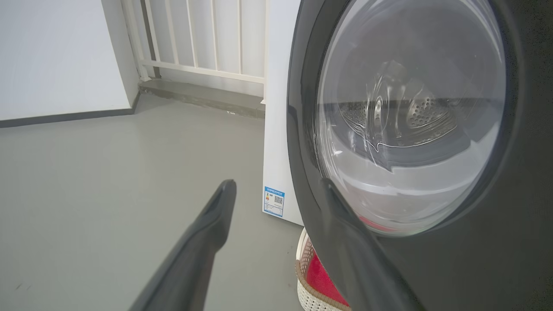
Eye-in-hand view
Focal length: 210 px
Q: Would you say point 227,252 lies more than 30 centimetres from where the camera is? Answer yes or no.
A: Yes.
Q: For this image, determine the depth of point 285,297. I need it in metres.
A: ~0.486 metres.
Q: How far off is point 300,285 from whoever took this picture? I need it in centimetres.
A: ~42.6 centimetres.
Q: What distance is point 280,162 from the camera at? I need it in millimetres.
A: ~585 millimetres.
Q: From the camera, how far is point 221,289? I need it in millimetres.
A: ~493 millimetres.
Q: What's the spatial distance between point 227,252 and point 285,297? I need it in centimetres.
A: ~19.0 centimetres.
